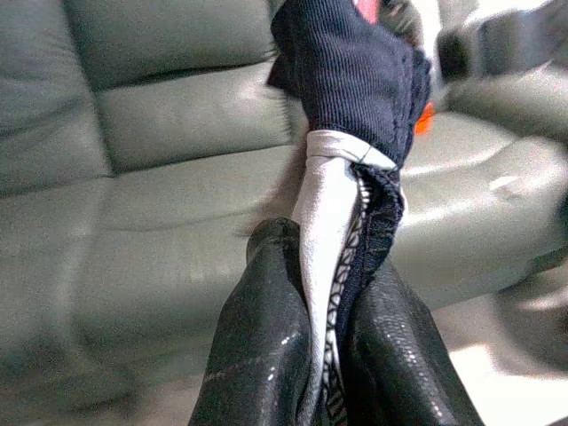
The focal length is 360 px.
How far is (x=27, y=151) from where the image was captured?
89.8cm

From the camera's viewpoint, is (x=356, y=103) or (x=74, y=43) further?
(x=74, y=43)

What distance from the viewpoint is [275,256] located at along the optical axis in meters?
0.069

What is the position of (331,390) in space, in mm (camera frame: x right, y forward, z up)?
(8, 60, -30)

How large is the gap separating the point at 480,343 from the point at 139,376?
863 mm

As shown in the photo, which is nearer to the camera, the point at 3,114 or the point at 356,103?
the point at 356,103

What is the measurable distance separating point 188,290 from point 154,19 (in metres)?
0.708

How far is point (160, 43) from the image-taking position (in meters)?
0.944

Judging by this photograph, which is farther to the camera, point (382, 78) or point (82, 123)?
point (82, 123)

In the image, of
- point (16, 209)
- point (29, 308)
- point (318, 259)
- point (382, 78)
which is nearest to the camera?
point (318, 259)

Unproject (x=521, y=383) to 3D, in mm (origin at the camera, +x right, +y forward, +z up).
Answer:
(574, 875, -420)

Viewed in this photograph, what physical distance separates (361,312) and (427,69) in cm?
7.6

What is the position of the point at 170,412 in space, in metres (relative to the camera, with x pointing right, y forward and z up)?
(-0.280, 0.864, -0.483)

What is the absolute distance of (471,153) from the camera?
96.8 cm

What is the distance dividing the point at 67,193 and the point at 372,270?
1.007m

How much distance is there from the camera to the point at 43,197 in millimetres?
885

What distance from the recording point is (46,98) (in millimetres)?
904

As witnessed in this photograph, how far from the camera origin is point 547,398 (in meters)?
0.850

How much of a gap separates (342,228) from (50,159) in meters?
1.058

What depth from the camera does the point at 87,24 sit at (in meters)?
0.909

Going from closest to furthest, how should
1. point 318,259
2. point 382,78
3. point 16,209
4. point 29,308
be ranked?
1. point 318,259
2. point 382,78
3. point 29,308
4. point 16,209

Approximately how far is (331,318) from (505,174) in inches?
37.96

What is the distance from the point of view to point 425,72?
100mm
